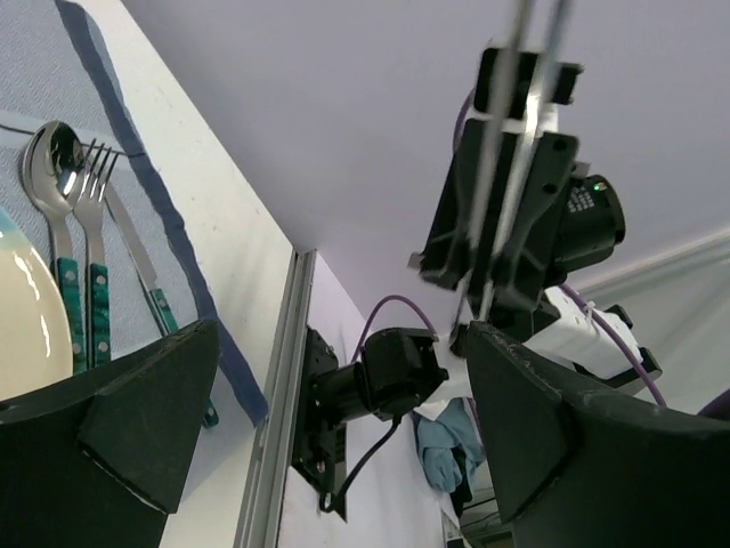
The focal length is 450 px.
Input: How far does the camera sit from pixel (200, 308)? Reply in plain English.
Output: The camera sees pixel (200, 308) at a depth of 15.4 inches.
Input: Check which of pixel (619, 524) and pixel (582, 333) is farther from the camera. Reply in plain English.
Output: Out of pixel (619, 524) and pixel (582, 333), the one further from the camera is pixel (582, 333).
Input: How far off is pixel (100, 49) from pixel (200, 308)? Reply in plain English.
Output: Taking depth into account, pixel (200, 308) and pixel (100, 49) are 10.1 inches apart.
Input: Relative to the camera, is pixel (159, 82) nearer than pixel (71, 529)? Answer yes or no.
Output: no
Input: Depth estimate for pixel (100, 49), please. Reply in plain English.
Output: The distance between the lens and pixel (100, 49) is 16.0 inches.
Input: How far apart are pixel (47, 324) and pixel (619, 524) in real space, point to point? Reply in plain English.
Output: Straight-line distance, pixel (47, 324) to pixel (619, 524): 11.1 inches.
Input: Estimate the real-world distance between pixel (71, 529) and pixel (159, 82). Reply in plain English.
Output: Pixel (71, 529) and pixel (159, 82) sit about 20.2 inches from each other.
